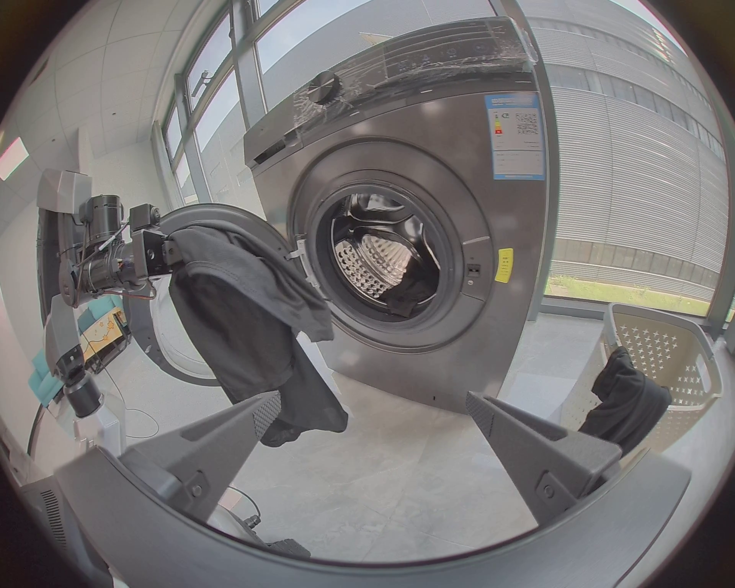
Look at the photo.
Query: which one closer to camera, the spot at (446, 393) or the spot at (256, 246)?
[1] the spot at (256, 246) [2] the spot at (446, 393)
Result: 1
